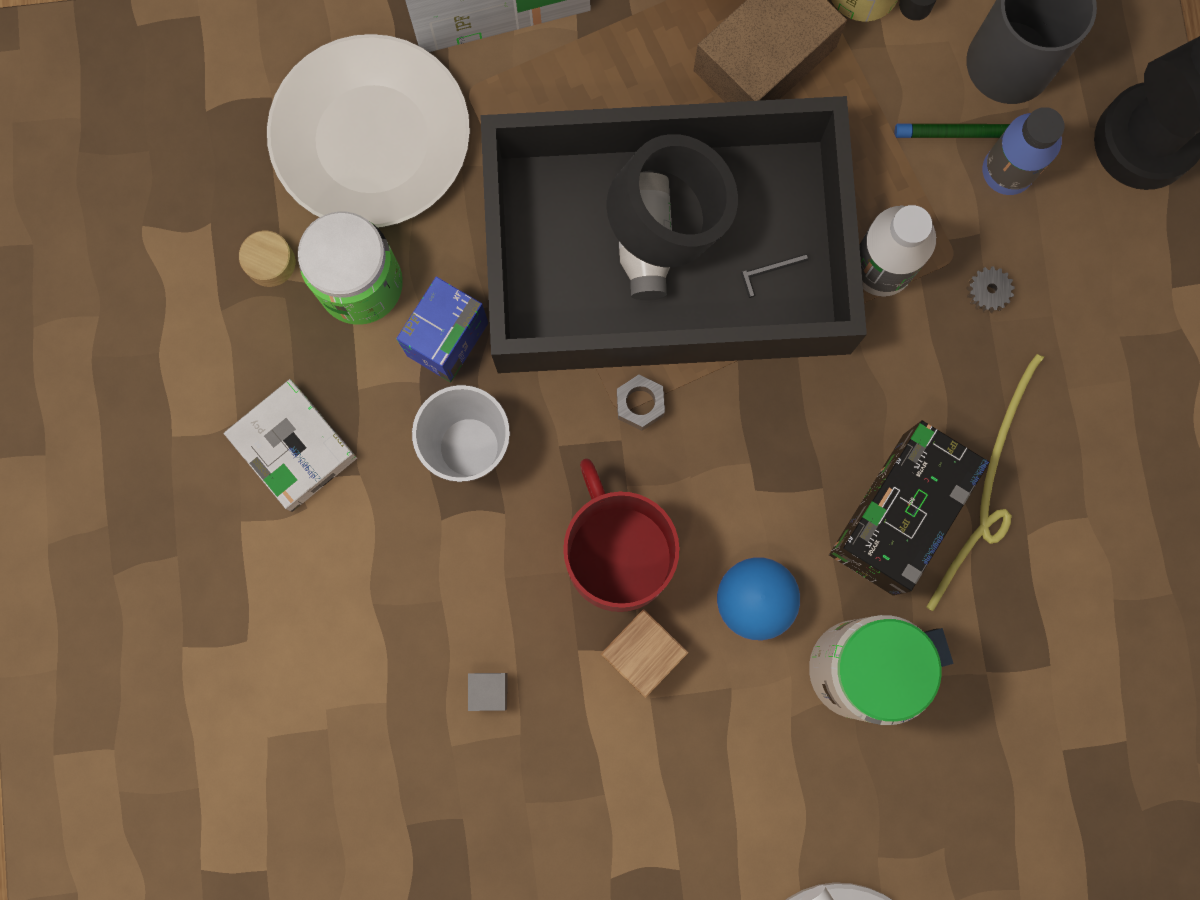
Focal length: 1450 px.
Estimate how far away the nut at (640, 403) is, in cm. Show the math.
True size ≈ 4.5 cm
Edge pixels: (638, 375), (642, 429)
Size in the image = √((642 - 638)² + (429 - 375)²) = 54 px
Distance from the camera = focal length × true size / size in the image = 1450 × 4.5 / 54 = 120.8 cm
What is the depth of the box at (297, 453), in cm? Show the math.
True size ≈ 8.7 cm
Edge pixels: (257, 405), (323, 485)
Size in the image = √((323 - 257)² + (485 - 405)²) = 104 px
Distance from the camera = focal length × true size / size in the image = 1450 × 8.7 / 104 = 121.3 cm
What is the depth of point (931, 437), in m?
1.15
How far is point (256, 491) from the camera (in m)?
1.21
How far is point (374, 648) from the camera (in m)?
1.20
